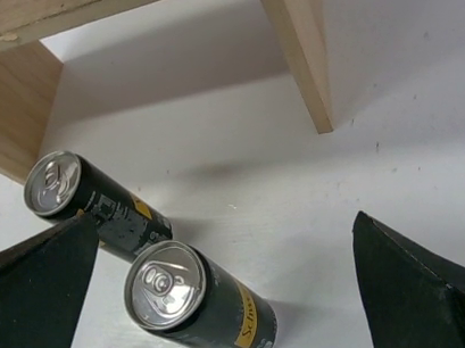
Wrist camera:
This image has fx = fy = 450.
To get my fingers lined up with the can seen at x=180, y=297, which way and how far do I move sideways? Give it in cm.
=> I'd say 2.9 cm to the left.
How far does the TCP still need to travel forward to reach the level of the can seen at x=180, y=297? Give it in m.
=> Approx. 0.026 m.
